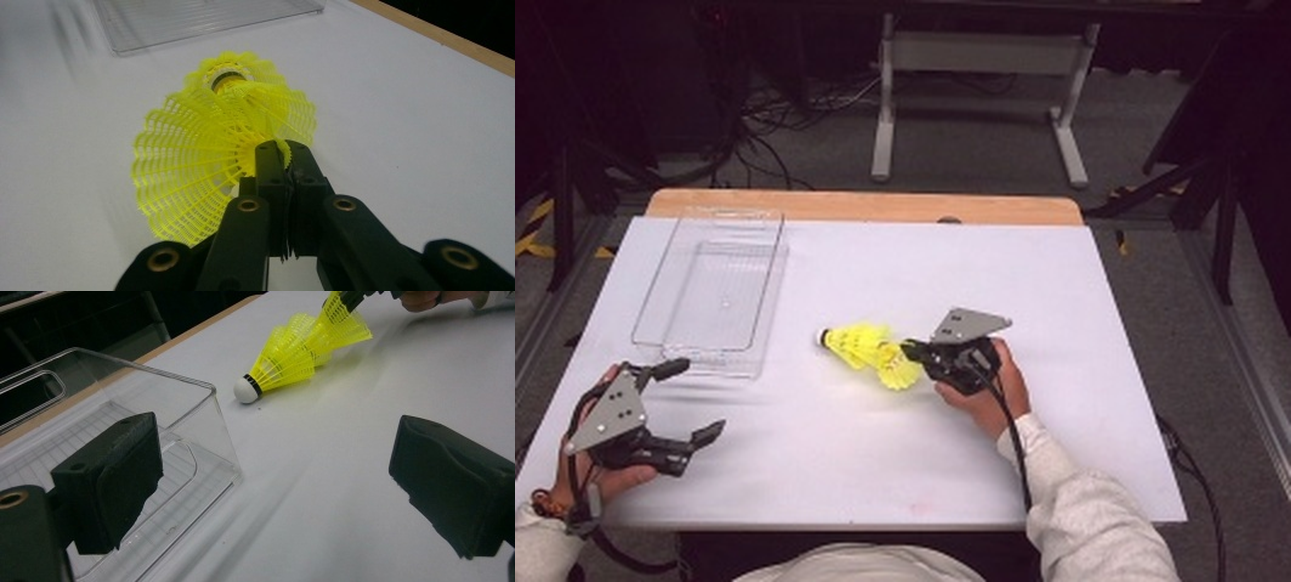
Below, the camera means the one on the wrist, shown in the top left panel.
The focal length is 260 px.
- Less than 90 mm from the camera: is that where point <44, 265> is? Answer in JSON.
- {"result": false}
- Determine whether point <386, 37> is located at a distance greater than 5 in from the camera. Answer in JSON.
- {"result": true}
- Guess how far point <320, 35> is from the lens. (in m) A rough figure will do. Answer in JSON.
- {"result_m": 0.29}
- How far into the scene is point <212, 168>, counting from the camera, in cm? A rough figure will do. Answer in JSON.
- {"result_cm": 15}
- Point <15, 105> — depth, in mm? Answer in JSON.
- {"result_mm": 189}
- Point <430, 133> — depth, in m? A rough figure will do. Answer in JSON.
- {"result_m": 0.20}
